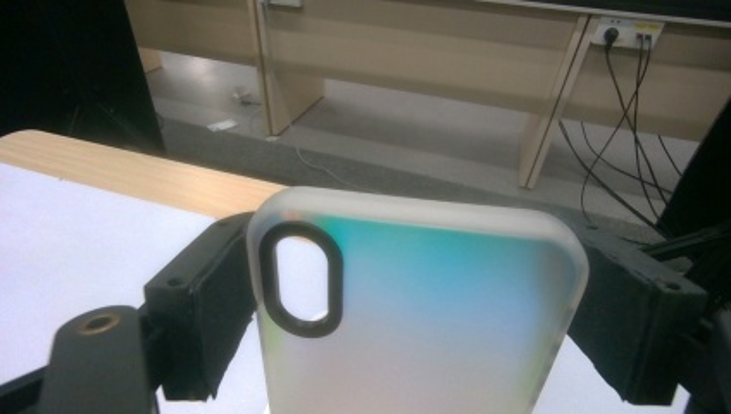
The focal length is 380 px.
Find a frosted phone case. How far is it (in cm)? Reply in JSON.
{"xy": [457, 282], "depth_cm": 7.7}
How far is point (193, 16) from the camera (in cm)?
157.1
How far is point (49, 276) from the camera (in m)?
0.308
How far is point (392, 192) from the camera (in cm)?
151.9
